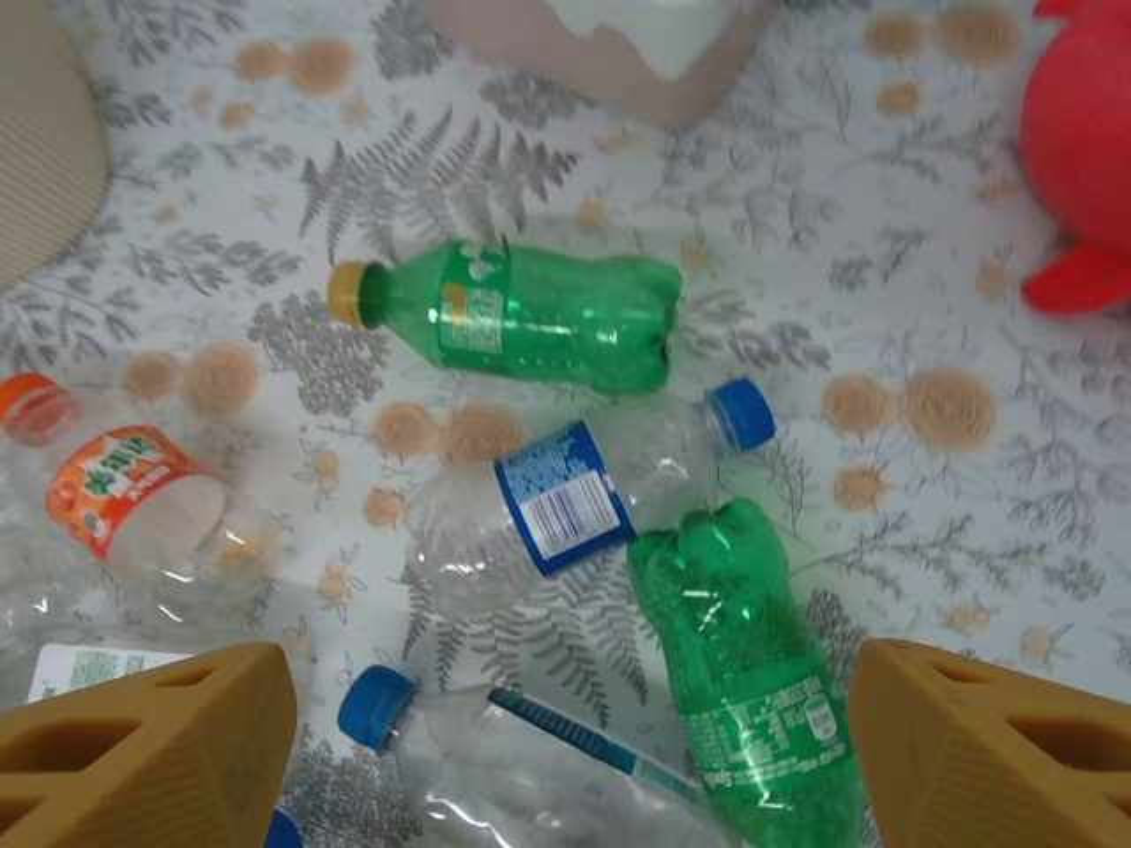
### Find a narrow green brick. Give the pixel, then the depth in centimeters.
This photo doesn't show any narrow green brick.

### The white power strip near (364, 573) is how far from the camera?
This image doesn't seem to have a white power strip in it.

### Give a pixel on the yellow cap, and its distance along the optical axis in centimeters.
(347, 294), 31.8 cm

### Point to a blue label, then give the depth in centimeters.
(584, 497), 26.9 cm

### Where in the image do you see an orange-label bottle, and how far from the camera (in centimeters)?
(133, 497), 29.2 cm

